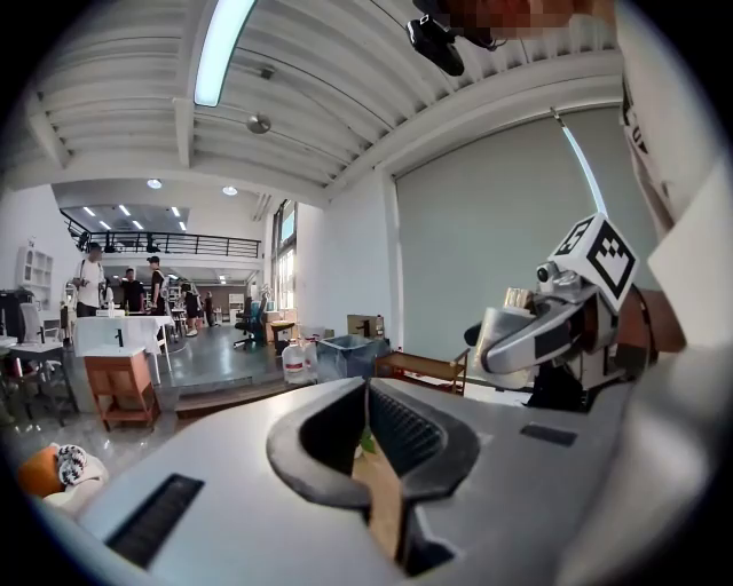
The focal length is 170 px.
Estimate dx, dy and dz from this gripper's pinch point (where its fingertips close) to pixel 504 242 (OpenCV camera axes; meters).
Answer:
(1.039, -0.445, 0.983)

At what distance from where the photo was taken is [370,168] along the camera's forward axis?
1841mm

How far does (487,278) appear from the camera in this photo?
1.20 metres

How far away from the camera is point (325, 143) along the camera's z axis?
1574mm

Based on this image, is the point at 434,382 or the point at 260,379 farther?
the point at 260,379

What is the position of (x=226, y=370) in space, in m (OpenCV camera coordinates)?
(-1.908, 1.047, 1.849)

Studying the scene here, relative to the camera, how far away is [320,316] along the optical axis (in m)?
2.73

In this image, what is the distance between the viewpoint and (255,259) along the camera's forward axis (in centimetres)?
642.7

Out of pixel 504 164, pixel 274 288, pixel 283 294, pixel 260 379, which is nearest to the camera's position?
pixel 504 164

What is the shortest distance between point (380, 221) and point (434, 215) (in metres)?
0.55

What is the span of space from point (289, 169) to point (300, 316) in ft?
8.55

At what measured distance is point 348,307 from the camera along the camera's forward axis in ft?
7.05

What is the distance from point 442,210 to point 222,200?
26.886 feet

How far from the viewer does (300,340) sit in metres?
2.11

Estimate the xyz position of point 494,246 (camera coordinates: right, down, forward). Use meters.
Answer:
(0.991, -0.364, 1.154)

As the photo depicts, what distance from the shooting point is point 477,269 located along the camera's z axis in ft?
4.13

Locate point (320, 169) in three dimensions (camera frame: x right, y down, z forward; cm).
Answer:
(-64.0, -167.9, 202.1)

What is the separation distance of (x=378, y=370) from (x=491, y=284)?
1183mm

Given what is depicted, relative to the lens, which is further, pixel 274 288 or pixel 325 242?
pixel 274 288

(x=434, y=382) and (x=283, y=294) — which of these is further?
(x=283, y=294)

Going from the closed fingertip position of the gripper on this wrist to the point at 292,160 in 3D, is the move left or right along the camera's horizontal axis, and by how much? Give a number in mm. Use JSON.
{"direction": "left", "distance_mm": 952}

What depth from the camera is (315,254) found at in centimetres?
282.7

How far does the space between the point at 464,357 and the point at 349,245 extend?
68.32 inches

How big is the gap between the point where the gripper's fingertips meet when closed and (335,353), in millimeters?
1363

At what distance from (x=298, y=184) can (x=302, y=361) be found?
2.40 metres

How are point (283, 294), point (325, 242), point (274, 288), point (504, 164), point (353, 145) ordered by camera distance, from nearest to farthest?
point (504, 164) < point (353, 145) < point (325, 242) < point (283, 294) < point (274, 288)

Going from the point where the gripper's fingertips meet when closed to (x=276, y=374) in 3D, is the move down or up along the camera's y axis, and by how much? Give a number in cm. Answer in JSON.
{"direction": "down", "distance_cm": 99.9}
